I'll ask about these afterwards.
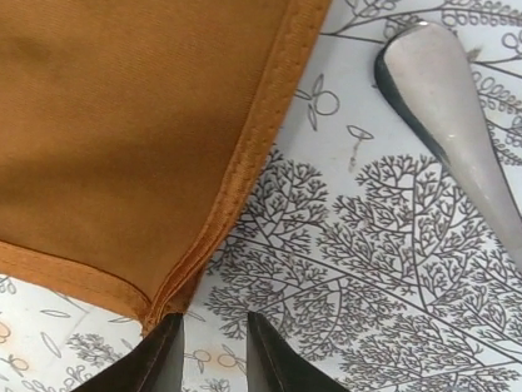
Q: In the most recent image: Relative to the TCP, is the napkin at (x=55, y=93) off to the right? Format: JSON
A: {"answer": false}
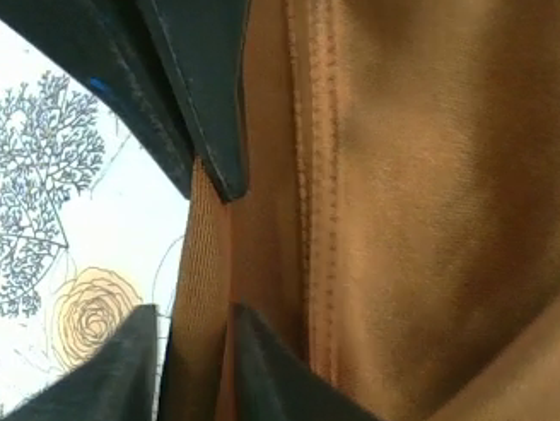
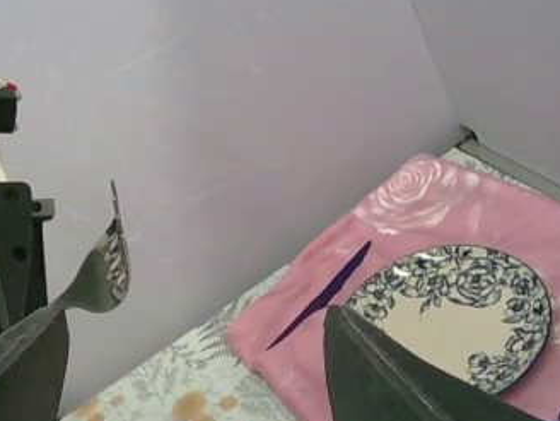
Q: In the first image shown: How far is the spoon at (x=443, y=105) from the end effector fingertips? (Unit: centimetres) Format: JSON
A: {"answer_cm": 8.5}
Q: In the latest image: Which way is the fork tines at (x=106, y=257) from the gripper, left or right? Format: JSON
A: {"answer": "left"}
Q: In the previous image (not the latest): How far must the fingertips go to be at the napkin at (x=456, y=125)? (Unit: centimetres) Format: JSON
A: {"answer_cm": 7.9}
